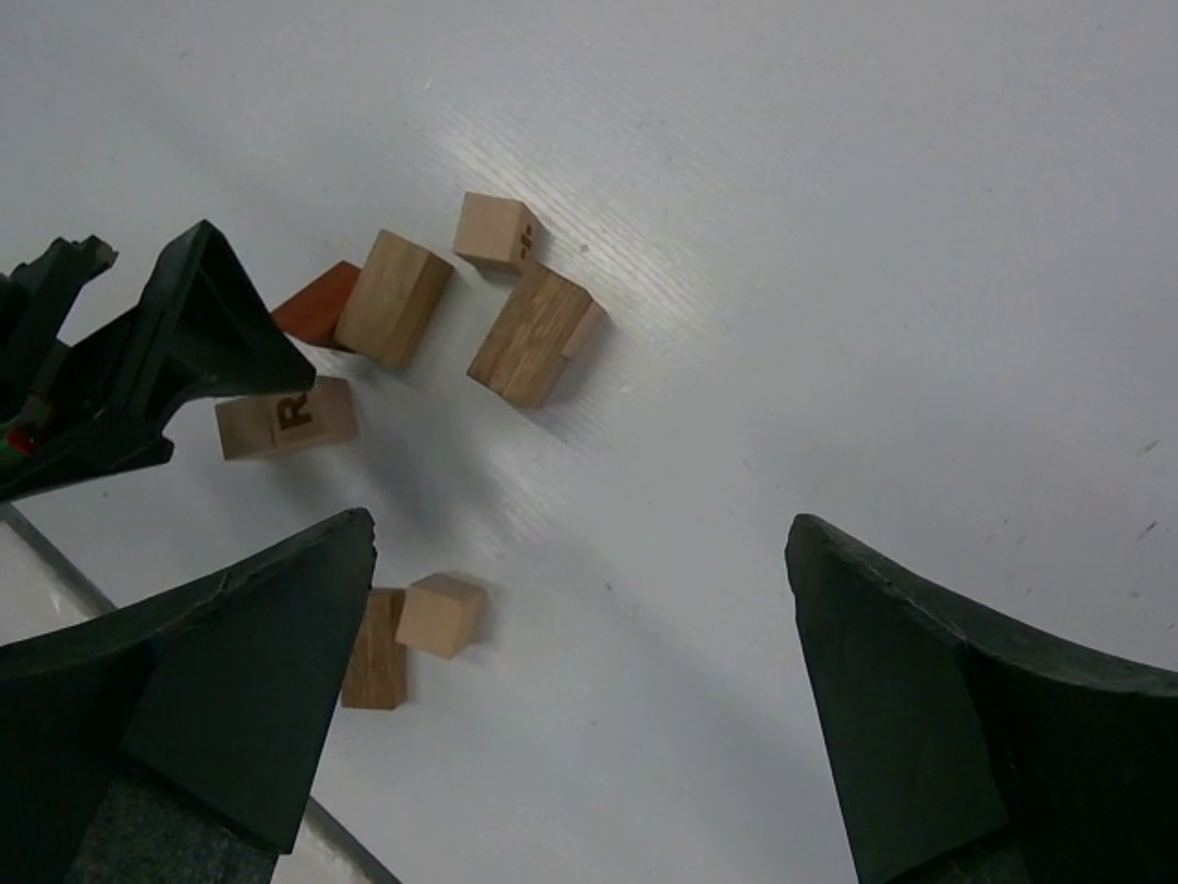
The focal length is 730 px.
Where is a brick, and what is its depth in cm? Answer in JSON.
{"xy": [534, 337], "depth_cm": 32.0}
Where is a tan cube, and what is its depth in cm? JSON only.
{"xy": [442, 614], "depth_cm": 34.4}
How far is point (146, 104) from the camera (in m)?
0.409
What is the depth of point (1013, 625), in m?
0.089
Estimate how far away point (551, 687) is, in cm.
36.4
